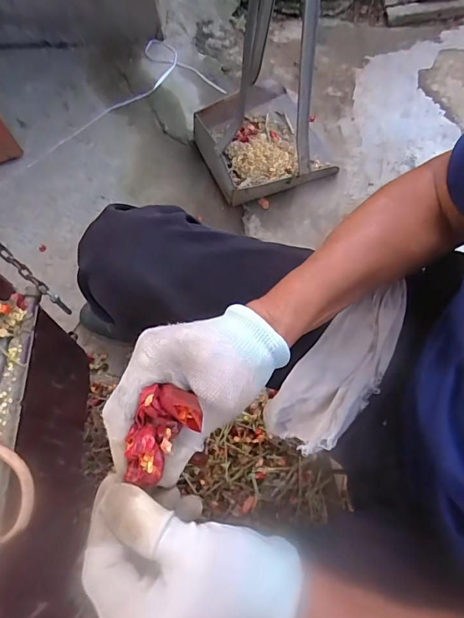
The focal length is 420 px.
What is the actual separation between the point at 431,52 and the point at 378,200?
1006 mm

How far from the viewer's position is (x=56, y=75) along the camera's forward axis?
109.1 centimetres

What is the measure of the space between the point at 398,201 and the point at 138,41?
1093 mm

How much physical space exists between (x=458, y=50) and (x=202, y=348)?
3.935 feet

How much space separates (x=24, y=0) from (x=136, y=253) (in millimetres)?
1093

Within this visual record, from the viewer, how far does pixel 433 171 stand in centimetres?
34.6

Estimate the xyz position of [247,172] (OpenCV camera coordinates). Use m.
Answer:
(0.034, -0.299, 0.907)

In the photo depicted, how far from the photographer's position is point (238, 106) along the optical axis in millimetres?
998

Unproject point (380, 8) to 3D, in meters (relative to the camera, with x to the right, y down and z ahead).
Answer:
(0.394, -0.801, 1.091)

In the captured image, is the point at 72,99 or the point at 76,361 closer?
the point at 76,361

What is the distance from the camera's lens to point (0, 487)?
0.377m

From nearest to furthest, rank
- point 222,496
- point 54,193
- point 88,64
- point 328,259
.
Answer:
1. point 328,259
2. point 222,496
3. point 54,193
4. point 88,64

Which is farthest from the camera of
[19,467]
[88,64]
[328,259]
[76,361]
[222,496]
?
[88,64]

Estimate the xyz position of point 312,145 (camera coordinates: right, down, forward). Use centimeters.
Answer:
(19.4, -39.4, 99.6)

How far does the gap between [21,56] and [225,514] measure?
1232 mm

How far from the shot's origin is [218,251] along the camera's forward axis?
376mm

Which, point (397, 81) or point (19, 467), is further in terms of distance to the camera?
point (397, 81)

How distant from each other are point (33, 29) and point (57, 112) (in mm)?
259

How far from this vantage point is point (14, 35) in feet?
3.628

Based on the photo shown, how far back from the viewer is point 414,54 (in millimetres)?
1060

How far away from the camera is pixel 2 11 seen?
105.6 cm

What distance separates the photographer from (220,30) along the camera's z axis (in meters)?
1.170

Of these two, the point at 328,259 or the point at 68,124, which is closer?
the point at 328,259
